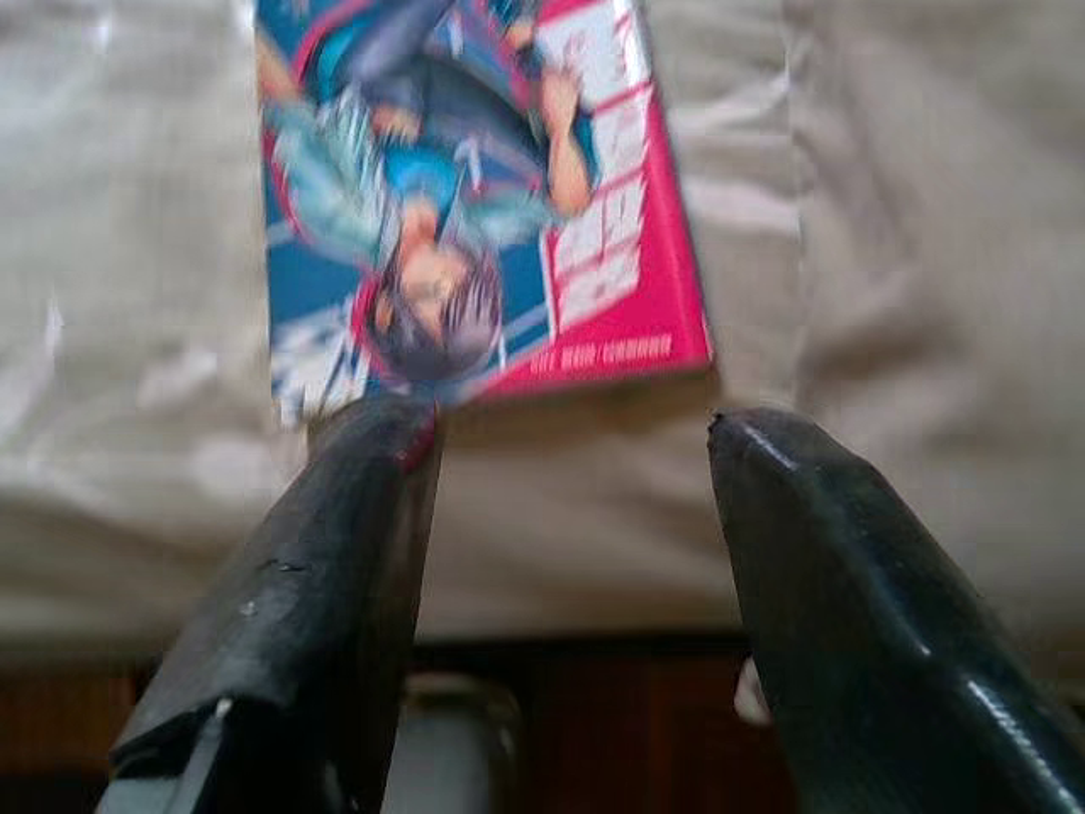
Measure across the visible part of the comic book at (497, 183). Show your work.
True size ≈ 14.3 cm
Edge pixels: (266, 214), (670, 160)
Size in the image = √((670 - 266)² + (214 - 160)²) = 408 px
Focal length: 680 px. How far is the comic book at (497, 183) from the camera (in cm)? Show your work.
Depth = focal length × true size / size in the image = 680 × 14.3 / 408 = 23.8 cm
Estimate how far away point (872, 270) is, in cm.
18.3
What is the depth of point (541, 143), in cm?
24.7
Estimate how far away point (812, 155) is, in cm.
21.8
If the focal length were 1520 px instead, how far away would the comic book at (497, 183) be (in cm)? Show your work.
Depth = focal length × true size / size in the image = 1520 × 14.3 / 408 = 53.3 cm
